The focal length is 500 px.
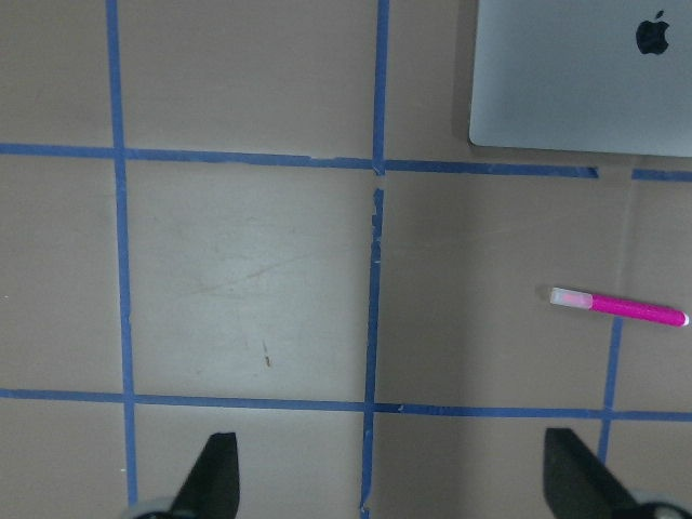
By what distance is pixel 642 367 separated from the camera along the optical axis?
499 millimetres

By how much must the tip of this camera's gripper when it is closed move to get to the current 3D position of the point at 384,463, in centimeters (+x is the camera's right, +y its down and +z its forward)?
(2.4, 14.9, 35.4)

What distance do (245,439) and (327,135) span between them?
12.27 inches

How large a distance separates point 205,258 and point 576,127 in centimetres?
36.2

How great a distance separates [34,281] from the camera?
1.576 ft

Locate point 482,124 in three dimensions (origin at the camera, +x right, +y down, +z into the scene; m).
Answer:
(0.120, -0.123, 0.450)

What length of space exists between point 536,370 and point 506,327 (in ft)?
0.182

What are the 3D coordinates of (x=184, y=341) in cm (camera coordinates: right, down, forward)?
(-16.1, 7.8, 49.1)

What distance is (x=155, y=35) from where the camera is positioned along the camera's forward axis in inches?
17.45

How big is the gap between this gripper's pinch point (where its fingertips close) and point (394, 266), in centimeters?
32.6

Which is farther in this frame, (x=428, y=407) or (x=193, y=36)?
(x=428, y=407)

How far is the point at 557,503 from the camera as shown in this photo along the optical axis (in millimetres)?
136

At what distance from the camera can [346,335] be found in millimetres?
492

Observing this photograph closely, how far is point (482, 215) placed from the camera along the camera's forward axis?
1.550 feet

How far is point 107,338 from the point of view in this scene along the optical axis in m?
0.491

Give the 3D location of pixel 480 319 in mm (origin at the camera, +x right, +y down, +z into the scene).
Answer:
(129, 57, 490)

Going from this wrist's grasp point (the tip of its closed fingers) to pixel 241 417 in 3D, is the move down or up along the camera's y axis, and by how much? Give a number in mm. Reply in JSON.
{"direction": "down", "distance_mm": 100}

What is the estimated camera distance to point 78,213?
0.470 m

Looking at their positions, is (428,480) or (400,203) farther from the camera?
(428,480)

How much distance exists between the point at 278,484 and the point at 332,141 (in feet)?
1.150

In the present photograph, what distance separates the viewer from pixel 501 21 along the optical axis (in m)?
0.436

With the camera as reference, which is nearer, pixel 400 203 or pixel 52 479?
pixel 400 203

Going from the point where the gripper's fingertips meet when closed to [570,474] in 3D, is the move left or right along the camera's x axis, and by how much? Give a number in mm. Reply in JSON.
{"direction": "right", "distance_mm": 44}

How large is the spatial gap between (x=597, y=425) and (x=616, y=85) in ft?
1.082

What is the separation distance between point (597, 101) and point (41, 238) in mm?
527
